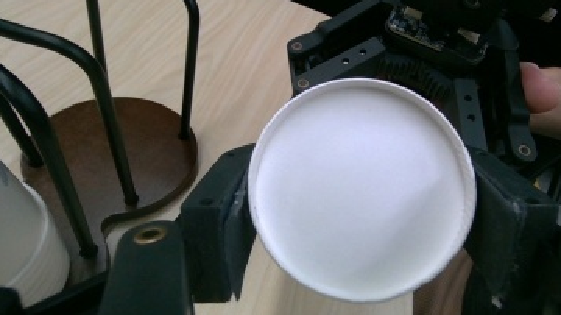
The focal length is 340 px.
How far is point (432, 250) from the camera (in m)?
0.08
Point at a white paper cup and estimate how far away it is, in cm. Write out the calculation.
Pixel: (360, 175)
Edge pixels: (281, 109), (439, 268)
Size in the image = √((439 - 281)² + (268 - 109)²) = 224 px
Physical size ≈ 5.3 cm
Depth = focal length · physical size / size in the image = 340 · 5.3 / 224 = 8.0 cm
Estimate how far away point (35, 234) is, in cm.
14.4
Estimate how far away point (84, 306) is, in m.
0.06
